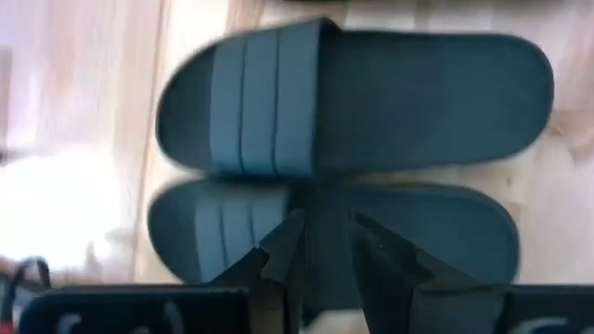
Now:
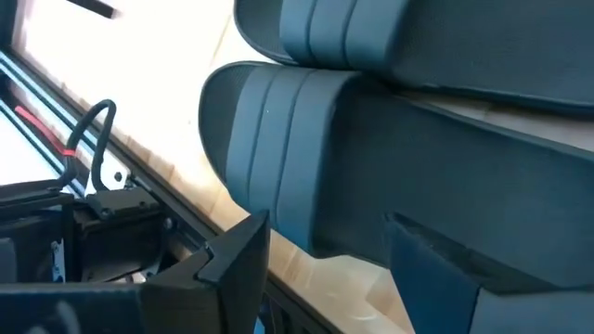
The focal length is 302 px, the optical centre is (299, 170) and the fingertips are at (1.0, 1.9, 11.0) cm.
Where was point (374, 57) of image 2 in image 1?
[302, 168]
